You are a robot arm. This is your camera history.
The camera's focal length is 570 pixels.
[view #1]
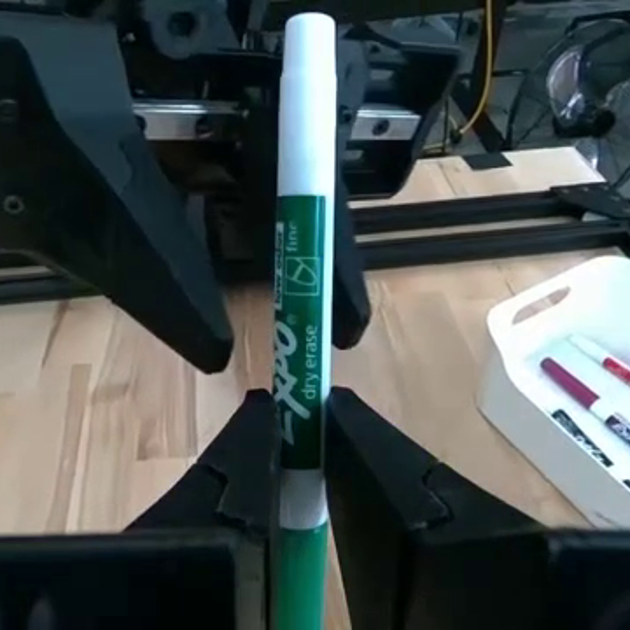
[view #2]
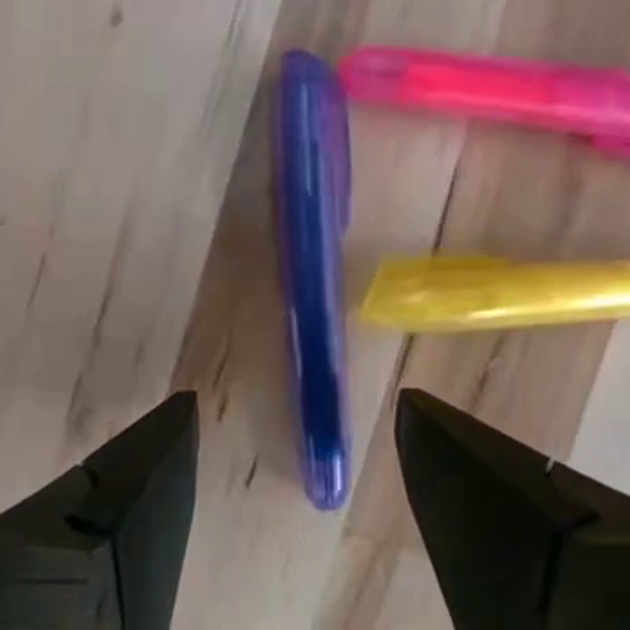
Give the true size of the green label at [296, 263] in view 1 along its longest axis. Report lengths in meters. 0.045
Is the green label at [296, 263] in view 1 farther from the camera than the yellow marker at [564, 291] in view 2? nope
